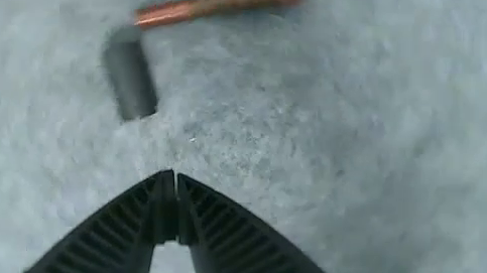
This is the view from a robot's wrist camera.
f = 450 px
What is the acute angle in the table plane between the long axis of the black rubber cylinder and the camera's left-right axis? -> 76°
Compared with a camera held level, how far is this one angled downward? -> 78°
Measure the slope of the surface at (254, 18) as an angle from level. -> 0°
